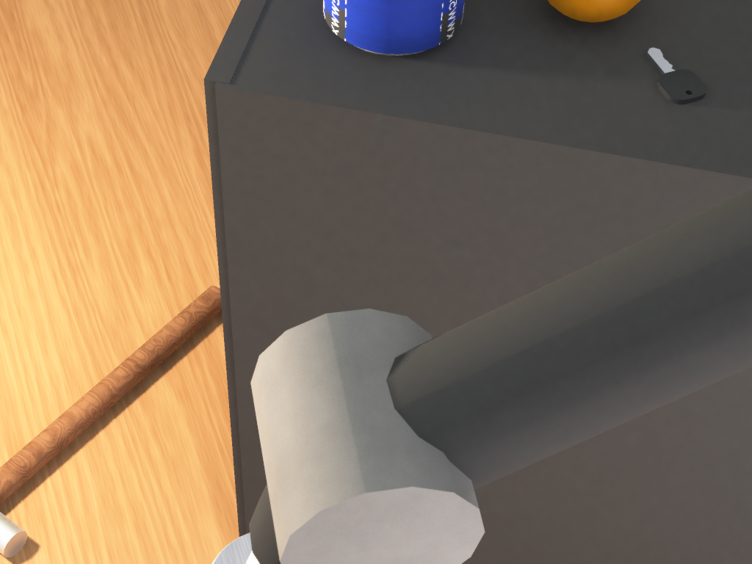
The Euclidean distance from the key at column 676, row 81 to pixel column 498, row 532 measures 42.8 centimeters.
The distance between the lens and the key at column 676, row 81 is 84.4 centimeters.
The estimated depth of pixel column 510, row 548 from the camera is 113.2 centimeters.
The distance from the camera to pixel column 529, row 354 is 56.3 centimeters.
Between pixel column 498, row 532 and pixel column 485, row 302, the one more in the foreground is pixel column 485, row 302.
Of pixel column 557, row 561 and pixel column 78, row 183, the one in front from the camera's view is pixel column 557, row 561.
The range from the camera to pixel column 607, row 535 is 108.8 centimeters.
